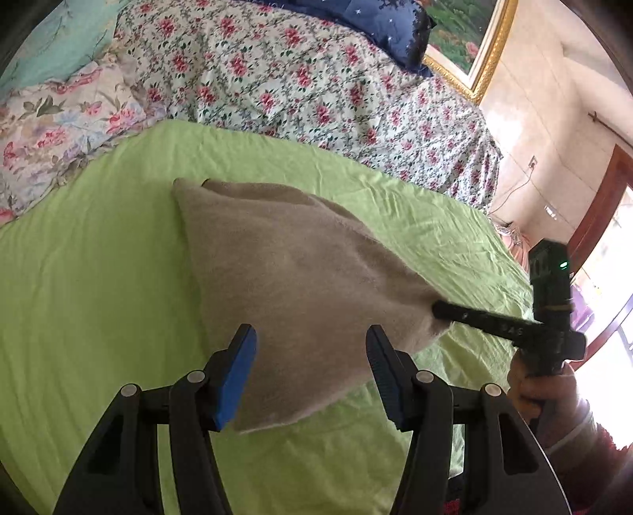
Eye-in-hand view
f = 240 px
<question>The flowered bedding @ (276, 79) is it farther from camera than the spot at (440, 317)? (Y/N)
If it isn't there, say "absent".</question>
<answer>Y</answer>
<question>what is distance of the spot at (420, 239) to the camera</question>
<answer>about 515mm</answer>
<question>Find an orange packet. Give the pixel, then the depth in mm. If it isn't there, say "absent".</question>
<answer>absent</answer>
